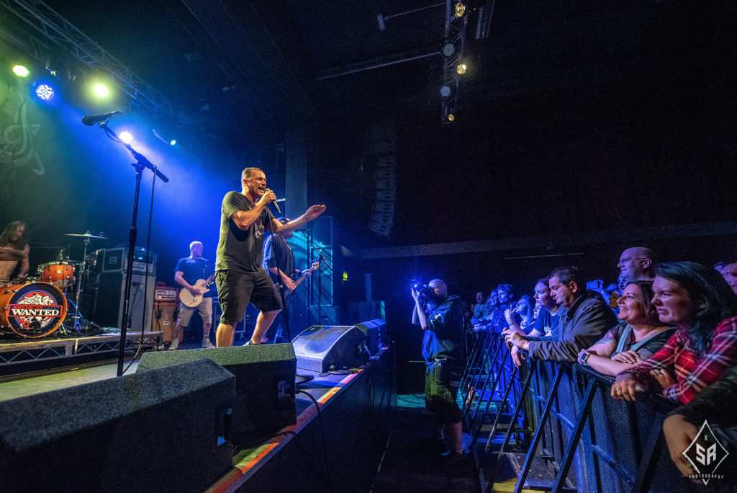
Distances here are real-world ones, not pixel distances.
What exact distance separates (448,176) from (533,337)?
218 inches

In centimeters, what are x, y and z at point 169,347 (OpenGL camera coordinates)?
(-352, -179, -537)

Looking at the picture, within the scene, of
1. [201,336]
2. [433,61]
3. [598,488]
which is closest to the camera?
[598,488]

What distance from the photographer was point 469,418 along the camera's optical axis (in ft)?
15.6

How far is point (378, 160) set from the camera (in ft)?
25.7

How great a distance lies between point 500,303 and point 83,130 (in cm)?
923

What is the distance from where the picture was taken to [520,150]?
736 centimetres

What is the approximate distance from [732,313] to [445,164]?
7.00m

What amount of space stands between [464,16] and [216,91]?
4.98 meters

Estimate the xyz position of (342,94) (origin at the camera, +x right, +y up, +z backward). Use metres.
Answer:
(-0.58, 3.47, -6.91)

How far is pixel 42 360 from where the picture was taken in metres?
3.58

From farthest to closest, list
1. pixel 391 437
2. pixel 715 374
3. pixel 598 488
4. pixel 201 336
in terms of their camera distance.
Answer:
pixel 201 336 > pixel 391 437 > pixel 598 488 > pixel 715 374

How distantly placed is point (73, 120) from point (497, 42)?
809cm

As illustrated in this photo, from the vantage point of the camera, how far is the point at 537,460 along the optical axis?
265 centimetres

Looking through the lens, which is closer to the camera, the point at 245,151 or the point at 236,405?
the point at 236,405

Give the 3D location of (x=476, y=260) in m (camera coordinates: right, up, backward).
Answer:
(3.12, -0.41, -8.79)

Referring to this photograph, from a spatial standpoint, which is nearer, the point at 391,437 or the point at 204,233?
the point at 391,437

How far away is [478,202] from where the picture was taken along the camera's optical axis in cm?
778

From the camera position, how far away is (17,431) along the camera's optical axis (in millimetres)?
527

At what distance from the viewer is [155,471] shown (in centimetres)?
75

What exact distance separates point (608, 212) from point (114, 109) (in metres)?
10.8

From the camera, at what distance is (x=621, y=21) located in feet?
17.1

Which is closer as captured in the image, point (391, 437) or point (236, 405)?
point (236, 405)
